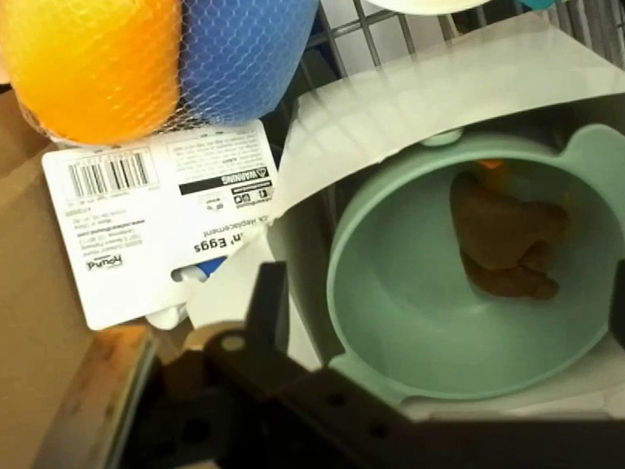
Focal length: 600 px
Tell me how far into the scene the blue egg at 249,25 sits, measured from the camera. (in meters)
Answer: 0.242 meters
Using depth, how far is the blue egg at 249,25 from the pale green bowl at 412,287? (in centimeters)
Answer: 13.9 centimeters
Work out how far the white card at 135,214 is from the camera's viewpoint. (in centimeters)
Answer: 26.6 centimeters
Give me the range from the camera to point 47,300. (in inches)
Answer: 9.5 inches
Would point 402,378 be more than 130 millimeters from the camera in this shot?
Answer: yes
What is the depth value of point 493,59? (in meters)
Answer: 0.265 meters
